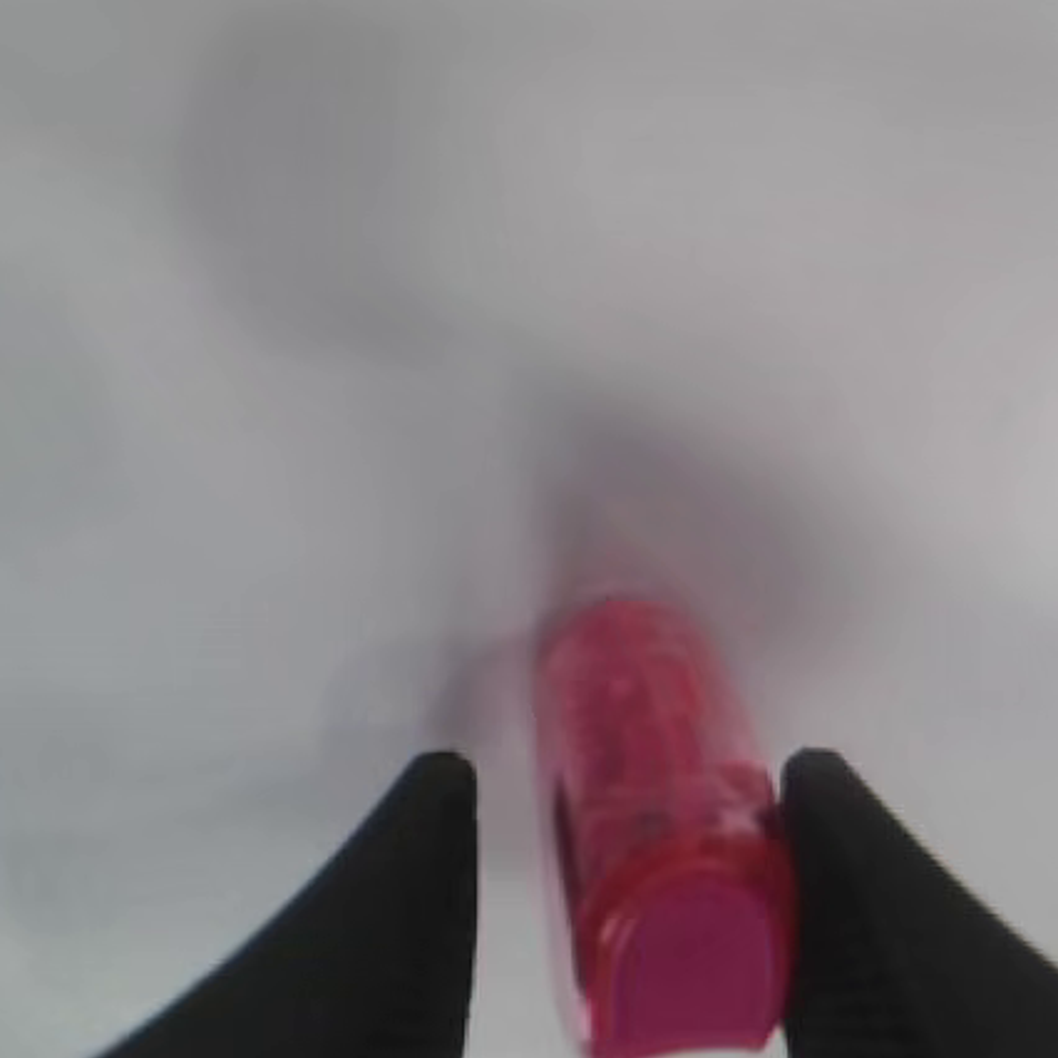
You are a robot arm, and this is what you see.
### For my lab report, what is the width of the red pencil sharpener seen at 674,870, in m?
Probably around 0.019 meters.

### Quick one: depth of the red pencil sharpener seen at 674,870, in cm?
9.3 centimeters.

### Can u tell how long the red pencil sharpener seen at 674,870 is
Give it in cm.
Best guess, 4.3 centimeters.

